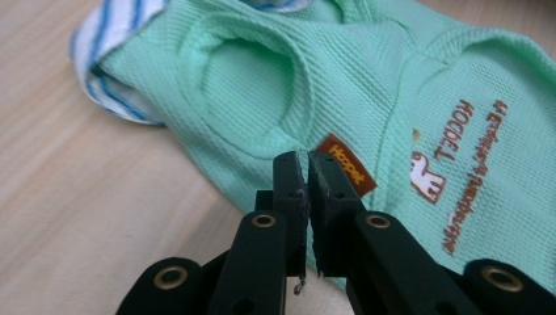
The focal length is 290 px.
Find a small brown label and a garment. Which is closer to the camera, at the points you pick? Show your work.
Small brown label: at (332, 147), depth ≈ 10.5 cm
Garment: at (429, 88), depth ≈ 15.2 cm
Compare the depths: 10.5 < 15.2
Closer: small brown label
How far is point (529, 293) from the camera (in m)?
0.052
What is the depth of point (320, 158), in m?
0.094
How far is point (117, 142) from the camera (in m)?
0.131
